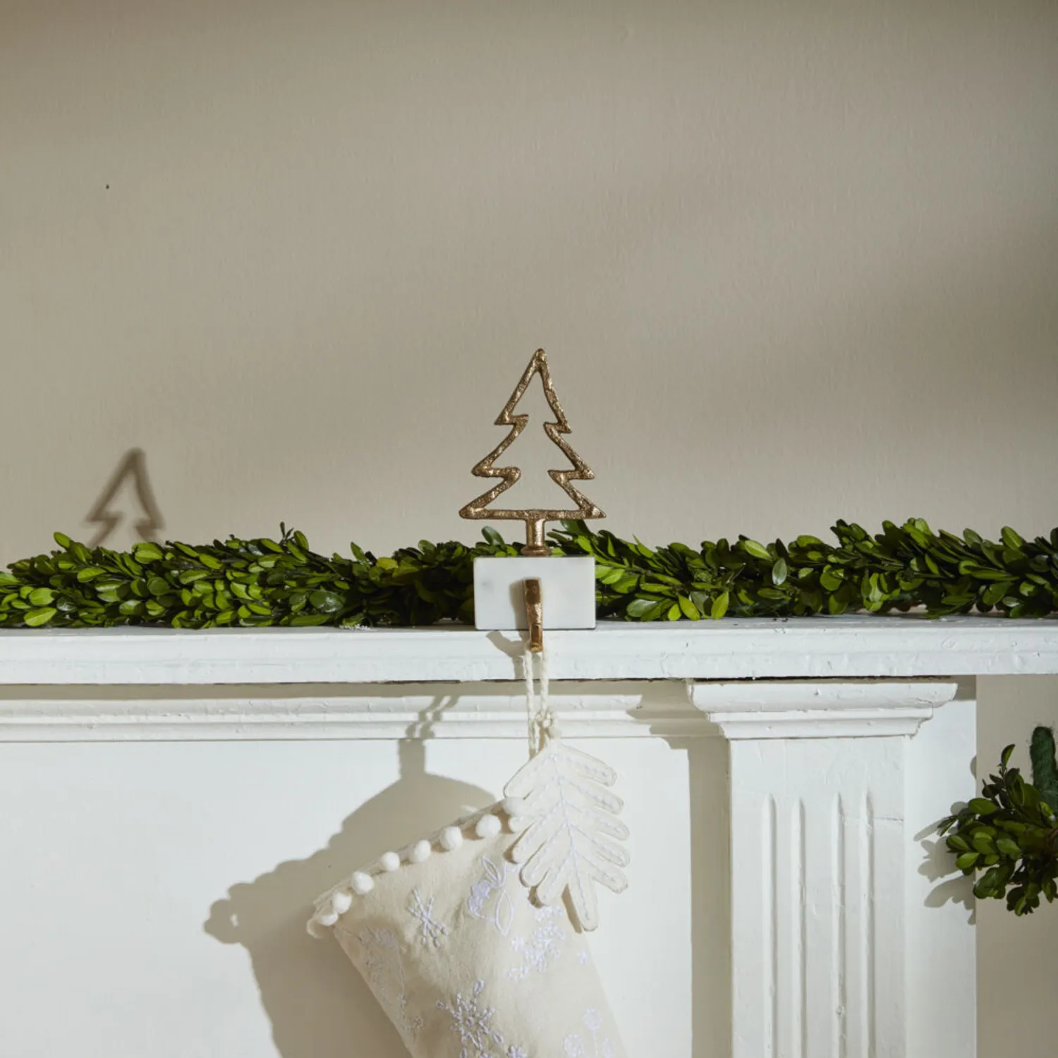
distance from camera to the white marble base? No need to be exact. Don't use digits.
One hundred one centimetres.

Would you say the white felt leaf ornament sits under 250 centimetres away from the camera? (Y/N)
Y.

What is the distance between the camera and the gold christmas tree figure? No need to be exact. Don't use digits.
One hundred five centimetres.

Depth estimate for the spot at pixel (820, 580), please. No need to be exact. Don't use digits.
One hundred seven centimetres.

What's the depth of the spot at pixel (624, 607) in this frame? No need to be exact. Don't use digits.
One hundred eight centimetres.

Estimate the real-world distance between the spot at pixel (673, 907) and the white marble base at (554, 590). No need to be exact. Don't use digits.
Twenty-five centimetres.

